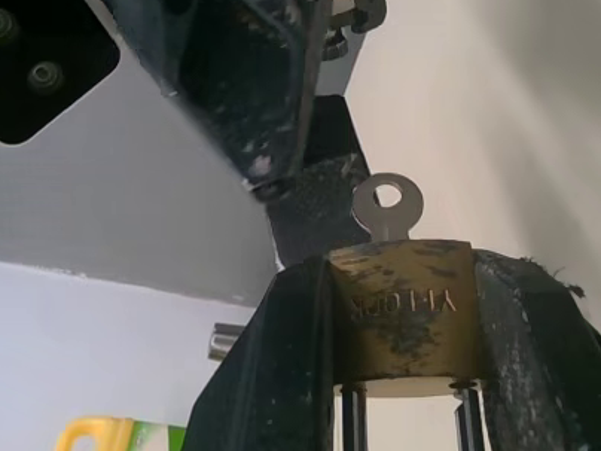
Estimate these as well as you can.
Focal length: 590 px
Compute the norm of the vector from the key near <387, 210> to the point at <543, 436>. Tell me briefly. That's roughly 4.9 cm.
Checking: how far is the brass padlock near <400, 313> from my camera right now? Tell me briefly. I'd estimate 8.7 cm.
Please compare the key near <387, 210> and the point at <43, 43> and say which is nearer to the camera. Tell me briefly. That's the key near <387, 210>.
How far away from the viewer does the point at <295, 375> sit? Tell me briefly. About 6.6 cm from the camera.
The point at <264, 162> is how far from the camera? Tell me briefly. About 8.9 cm from the camera.
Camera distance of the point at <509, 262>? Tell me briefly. Maybe 8.3 cm.
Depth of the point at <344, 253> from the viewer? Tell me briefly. I'd estimate 9.3 cm.
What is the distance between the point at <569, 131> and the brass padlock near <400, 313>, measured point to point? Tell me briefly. Best guess: 14.2 cm.
